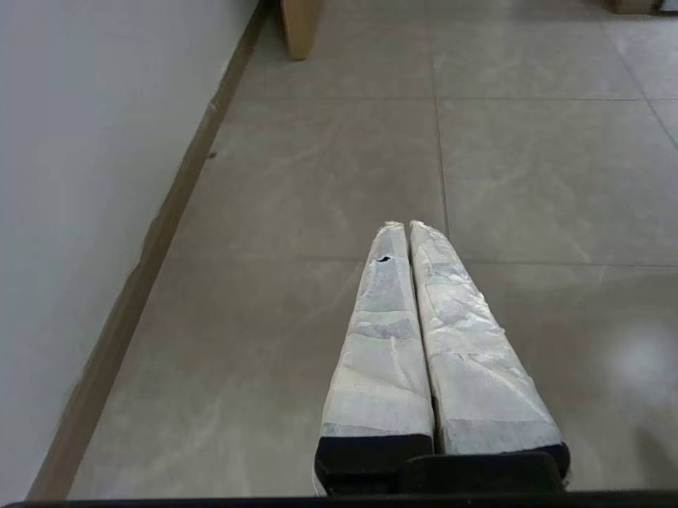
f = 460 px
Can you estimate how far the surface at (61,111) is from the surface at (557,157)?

Best guess: 105.3 cm.

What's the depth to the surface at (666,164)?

Maybe 109.4 cm.

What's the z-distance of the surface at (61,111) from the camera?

About 70.7 cm.

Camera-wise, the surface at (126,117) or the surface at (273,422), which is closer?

That's the surface at (273,422).

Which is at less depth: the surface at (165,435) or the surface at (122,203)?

Pretty sure it's the surface at (165,435).

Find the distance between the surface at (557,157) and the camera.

The surface at (557,157) sits about 113.4 cm away.

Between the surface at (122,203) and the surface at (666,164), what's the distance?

That's roughly 123.6 cm.

